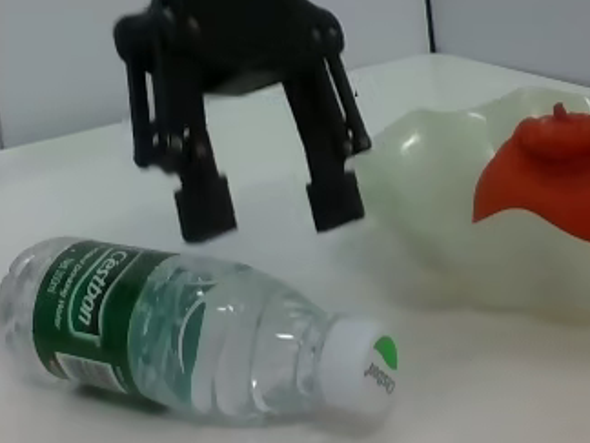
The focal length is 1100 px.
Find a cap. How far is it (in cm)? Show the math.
Position in the image: (357, 354)
Endpoints: (358, 318), (358, 418)
Apparent size = 418 − 318 = 100 px
Physical size ≈ 3.5 cm
Depth = focal length × physical size / apparent size = 1100 × 3.5 / 100 = 38.5 cm
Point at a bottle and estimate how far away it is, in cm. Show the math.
Position in the image: (208, 339)
Endpoints: (184, 412), (210, 259)
Apparent size = √((210 − 184)² + (412 − 259)²) = 155 px
Physical size ≈ 6.0 cm
Depth = focal length × physical size / apparent size = 1100 × 6.0 / 155 = 42.6 cm
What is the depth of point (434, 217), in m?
0.583
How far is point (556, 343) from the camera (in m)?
0.463
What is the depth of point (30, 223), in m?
0.711
